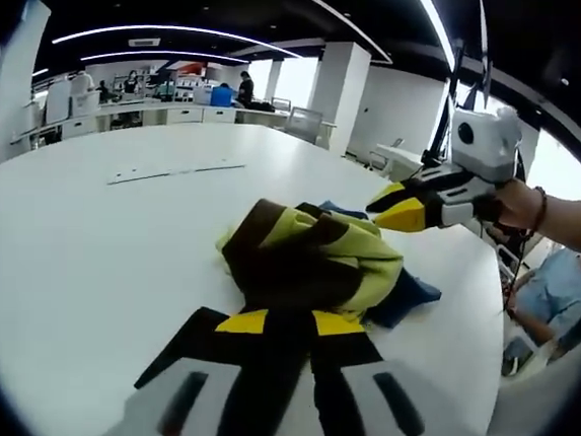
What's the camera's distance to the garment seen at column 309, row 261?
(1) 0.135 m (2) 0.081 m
1
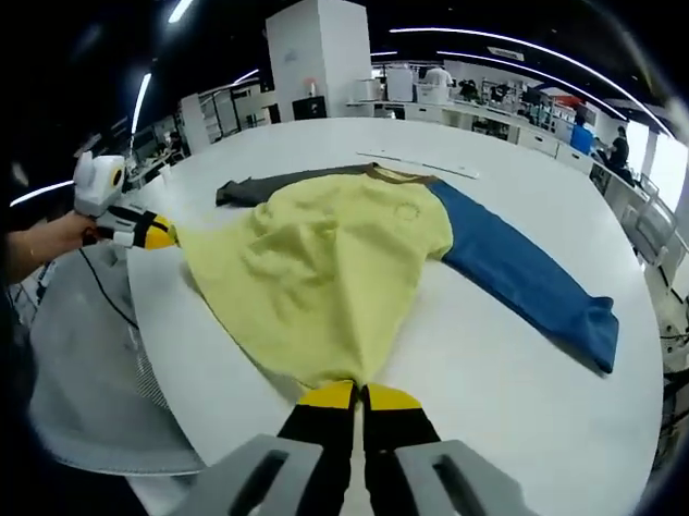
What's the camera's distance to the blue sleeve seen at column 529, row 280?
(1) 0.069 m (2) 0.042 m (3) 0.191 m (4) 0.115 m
3
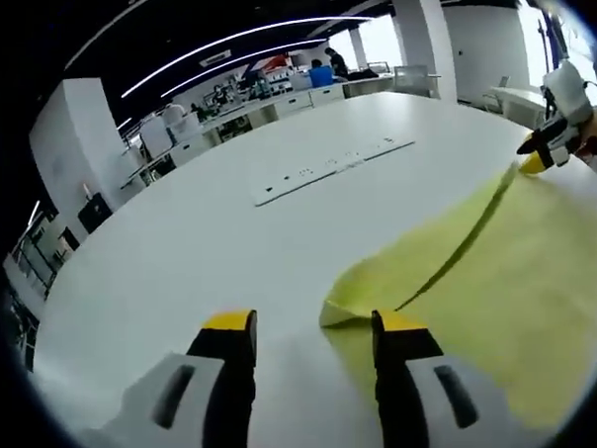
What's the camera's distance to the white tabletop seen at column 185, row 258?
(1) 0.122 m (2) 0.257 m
2
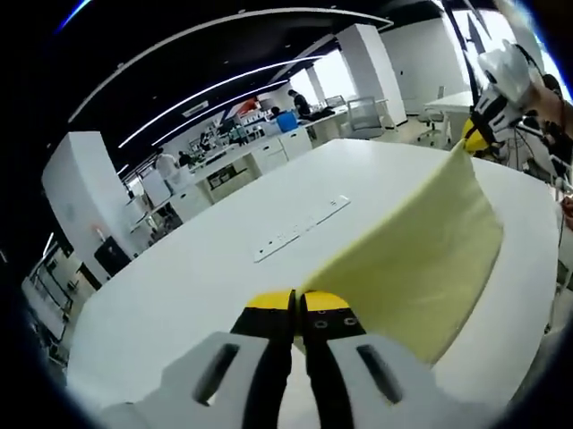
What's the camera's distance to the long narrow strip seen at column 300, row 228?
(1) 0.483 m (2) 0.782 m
1
